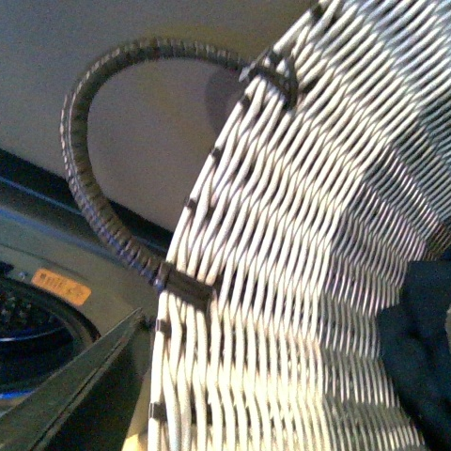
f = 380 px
[INFO] forward gap from fingertips along the approach axis to the woven basket seen at <277, 282> (inches): 4
